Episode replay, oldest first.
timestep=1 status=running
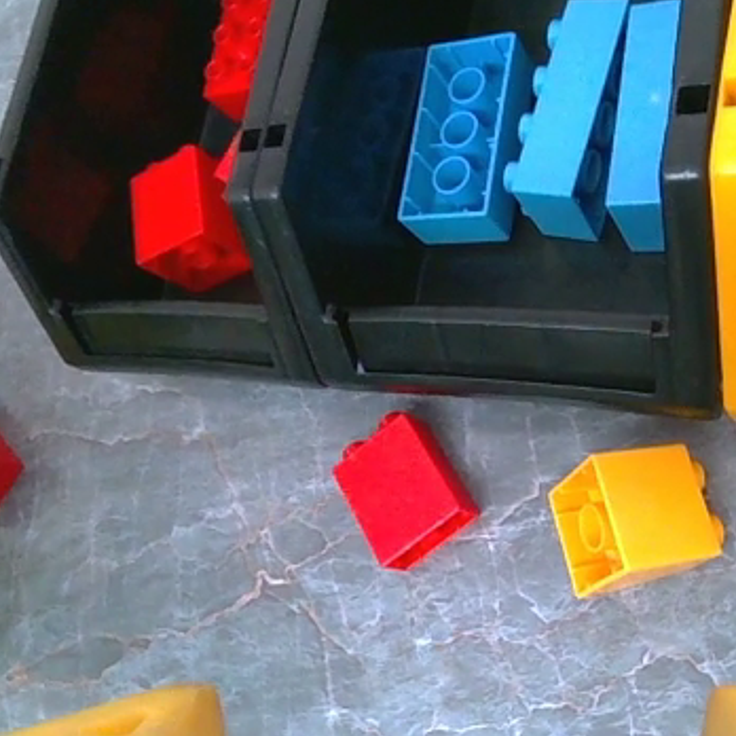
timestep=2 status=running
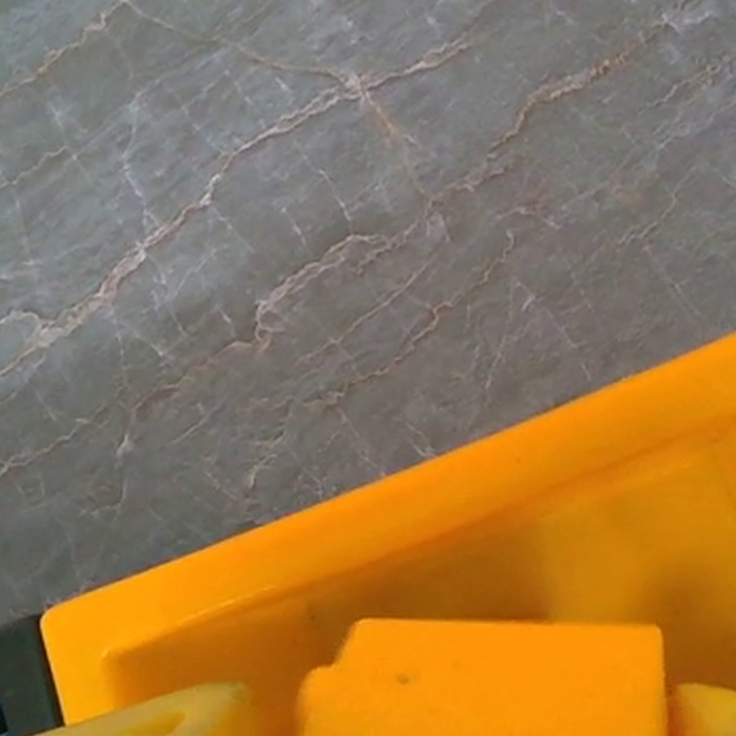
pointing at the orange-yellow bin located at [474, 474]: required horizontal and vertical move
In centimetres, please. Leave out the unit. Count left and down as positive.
-0.2, -1.4
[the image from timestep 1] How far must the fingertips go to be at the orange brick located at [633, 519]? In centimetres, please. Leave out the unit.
12.4
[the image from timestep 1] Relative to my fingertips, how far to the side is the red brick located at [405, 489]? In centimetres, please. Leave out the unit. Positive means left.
1.8
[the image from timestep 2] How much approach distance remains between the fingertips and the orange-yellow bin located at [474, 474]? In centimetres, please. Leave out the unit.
3.2
